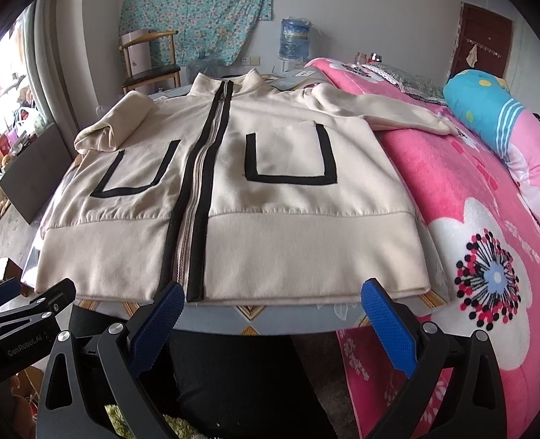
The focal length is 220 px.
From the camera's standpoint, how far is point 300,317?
172 millimetres

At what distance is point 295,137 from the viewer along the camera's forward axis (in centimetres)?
31.5

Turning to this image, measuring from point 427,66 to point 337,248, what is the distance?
3051mm

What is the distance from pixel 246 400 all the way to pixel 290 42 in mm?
2086

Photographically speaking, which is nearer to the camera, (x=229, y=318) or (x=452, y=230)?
(x=229, y=318)

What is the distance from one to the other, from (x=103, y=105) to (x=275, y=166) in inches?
69.53

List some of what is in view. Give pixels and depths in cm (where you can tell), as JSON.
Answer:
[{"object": "table", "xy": [273, 314], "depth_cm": 17.3}, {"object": "pink flowered bed", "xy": [485, 236]}, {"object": "cream zip jacket", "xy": [237, 207], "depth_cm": 22.6}, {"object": "blue pillow", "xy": [485, 106]}]

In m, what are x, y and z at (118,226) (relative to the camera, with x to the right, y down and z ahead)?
(-0.170, 0.007, 0.202)

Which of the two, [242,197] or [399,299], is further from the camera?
[242,197]

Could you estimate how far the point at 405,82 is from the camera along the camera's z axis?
1.967 ft

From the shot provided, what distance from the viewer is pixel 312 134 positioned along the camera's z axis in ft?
1.012

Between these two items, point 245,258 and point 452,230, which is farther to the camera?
point 452,230

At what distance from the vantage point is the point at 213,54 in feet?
4.900

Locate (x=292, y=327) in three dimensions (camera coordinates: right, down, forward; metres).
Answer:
(0.019, 0.091, 0.168)

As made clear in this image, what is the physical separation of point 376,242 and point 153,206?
0.802 ft

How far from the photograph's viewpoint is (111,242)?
0.629 ft

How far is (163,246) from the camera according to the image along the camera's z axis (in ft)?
0.638

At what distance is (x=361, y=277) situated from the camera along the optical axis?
0.599 ft
